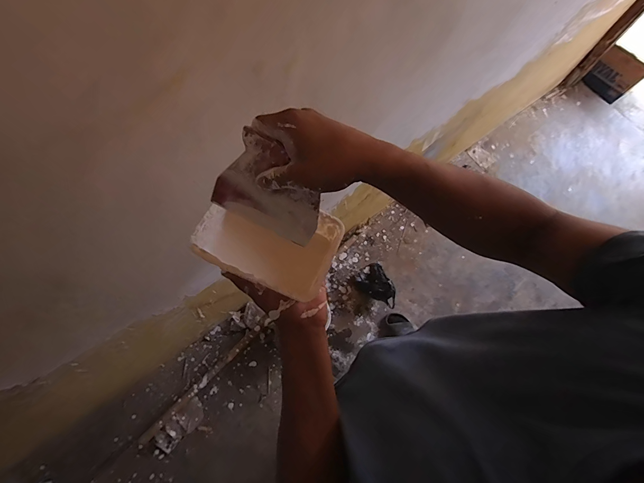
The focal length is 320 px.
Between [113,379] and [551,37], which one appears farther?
[113,379]

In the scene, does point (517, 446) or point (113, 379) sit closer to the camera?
point (517, 446)

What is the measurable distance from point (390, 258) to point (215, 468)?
107.3 centimetres

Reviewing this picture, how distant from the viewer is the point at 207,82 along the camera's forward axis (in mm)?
390

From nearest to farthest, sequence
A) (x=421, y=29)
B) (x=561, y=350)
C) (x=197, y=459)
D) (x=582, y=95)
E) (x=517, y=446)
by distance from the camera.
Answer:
(x=517, y=446)
(x=561, y=350)
(x=421, y=29)
(x=197, y=459)
(x=582, y=95)

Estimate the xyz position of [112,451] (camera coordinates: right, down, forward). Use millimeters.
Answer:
(-790, 792, 1193)

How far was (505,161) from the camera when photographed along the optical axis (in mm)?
1606

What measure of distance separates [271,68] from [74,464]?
1.57 meters

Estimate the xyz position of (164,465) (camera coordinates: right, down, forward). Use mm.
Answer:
(-586, 834, 1176)

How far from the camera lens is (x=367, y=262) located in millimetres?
1456

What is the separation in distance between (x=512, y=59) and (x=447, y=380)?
110.1 centimetres

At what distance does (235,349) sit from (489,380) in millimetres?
1167

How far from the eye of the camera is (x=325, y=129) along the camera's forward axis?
0.954ft

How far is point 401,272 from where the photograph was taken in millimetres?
1439

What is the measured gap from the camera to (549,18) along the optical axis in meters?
0.91

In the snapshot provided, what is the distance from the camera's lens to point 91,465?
46.49 inches

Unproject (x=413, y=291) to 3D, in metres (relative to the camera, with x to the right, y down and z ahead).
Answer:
(0.414, 0.226, 1.430)

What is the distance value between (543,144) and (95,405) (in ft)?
7.60

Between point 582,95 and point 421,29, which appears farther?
point 582,95

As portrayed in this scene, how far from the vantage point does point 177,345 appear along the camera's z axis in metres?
1.31

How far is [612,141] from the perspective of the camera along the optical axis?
5.302 ft

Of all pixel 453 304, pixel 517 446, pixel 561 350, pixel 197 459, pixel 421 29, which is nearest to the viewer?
pixel 517 446

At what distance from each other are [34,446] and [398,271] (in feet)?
5.11
